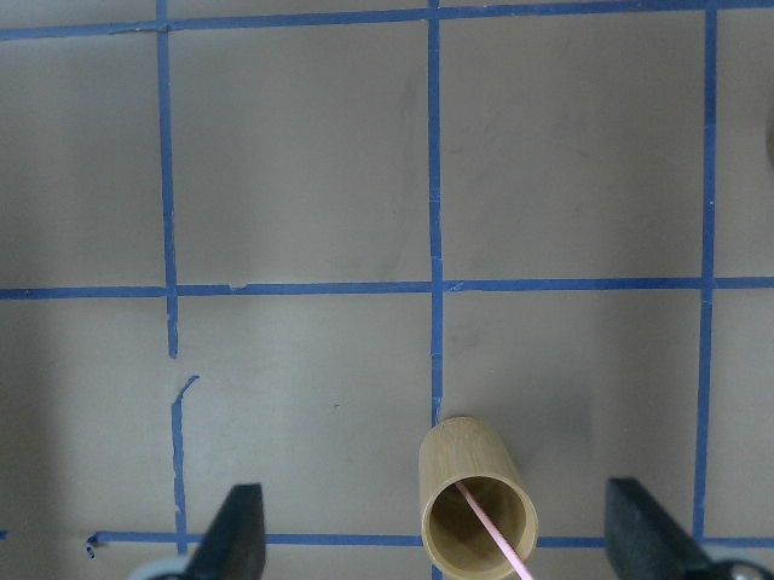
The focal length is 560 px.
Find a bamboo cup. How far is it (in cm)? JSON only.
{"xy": [461, 450], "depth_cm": 43.4}
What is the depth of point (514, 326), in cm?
50.3
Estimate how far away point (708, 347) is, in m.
0.495
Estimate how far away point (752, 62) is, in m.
0.474
